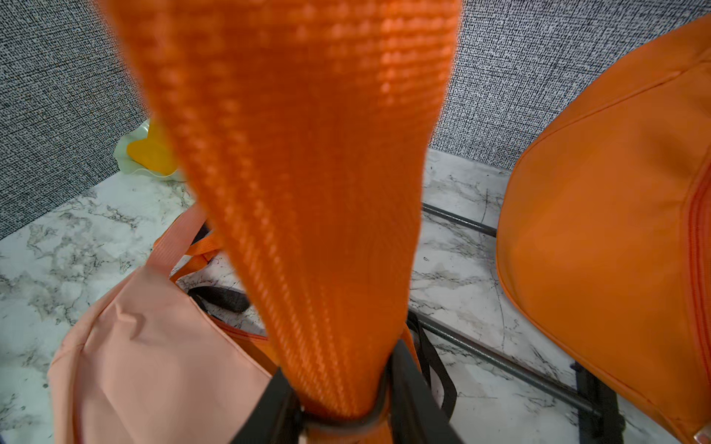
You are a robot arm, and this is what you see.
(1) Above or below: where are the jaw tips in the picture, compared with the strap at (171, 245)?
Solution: below
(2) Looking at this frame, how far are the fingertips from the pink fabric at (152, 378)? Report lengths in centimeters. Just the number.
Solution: 22.5
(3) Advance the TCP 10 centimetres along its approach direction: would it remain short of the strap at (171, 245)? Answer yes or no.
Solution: yes
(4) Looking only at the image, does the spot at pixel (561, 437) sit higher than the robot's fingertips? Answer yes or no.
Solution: no
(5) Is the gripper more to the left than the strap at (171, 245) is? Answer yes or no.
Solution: no
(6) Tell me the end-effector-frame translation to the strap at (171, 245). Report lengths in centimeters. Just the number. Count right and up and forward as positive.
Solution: [-24.9, -10.4, 23.2]
